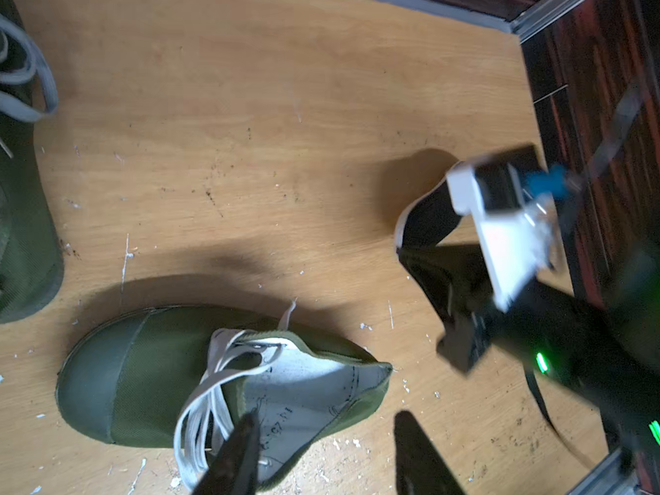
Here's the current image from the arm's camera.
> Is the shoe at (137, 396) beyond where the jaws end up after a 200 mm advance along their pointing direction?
no
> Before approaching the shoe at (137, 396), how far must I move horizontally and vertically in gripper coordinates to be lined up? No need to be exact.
left 128 mm, down 111 mm
